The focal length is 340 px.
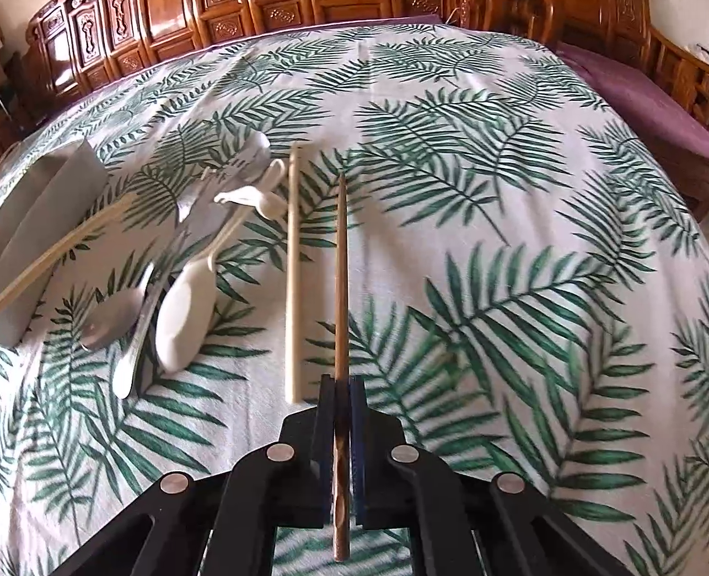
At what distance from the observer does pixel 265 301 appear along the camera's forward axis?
169 mm

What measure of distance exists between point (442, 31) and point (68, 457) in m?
0.655

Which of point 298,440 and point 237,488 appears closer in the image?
point 237,488

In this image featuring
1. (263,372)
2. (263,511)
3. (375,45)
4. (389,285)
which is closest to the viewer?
(263,511)

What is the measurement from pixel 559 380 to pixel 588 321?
3.9 centimetres

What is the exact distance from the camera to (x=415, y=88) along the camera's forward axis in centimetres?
29.1

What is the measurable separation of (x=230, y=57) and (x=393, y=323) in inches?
21.06

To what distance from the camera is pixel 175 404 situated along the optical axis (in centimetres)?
14.1

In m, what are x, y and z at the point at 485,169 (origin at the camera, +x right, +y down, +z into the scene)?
(0.091, -0.082, 0.213)

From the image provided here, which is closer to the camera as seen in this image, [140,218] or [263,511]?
[263,511]

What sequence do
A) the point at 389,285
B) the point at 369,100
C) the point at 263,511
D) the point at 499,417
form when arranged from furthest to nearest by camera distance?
the point at 369,100 → the point at 389,285 → the point at 499,417 → the point at 263,511

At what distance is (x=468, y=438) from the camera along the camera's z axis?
124mm

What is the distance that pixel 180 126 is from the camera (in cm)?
29.9

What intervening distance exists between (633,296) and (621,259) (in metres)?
0.027

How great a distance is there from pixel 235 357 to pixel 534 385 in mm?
139

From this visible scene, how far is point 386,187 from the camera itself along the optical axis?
0.682ft

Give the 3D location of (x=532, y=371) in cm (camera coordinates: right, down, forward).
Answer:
(8.1, 3.7, 13.6)

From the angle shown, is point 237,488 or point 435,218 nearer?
point 237,488

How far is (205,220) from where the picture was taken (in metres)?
0.209

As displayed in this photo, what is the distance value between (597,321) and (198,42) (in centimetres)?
144.8

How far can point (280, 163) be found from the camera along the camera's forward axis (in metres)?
0.224

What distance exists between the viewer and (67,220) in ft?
0.714

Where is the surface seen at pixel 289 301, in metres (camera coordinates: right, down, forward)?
(-0.032, 0.006, 0.165)
